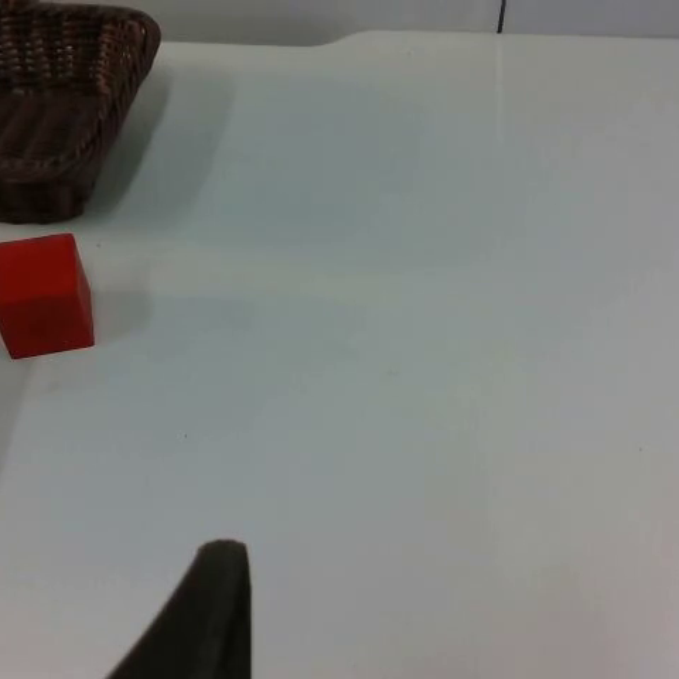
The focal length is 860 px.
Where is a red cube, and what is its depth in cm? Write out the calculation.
Pixel: (41, 293)
Opposite edges: (31, 239), (48, 354)
Apparent span = sqrt((48 - 31)^2 + (354 - 239)^2) = 116 px
Real span ≈ 6.6 cm
Depth = focal length * real span / apparent span = 860 * 6.6 / 116 = 48.9 cm
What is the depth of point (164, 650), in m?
0.085
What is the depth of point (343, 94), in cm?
67.5
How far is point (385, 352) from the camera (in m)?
0.500
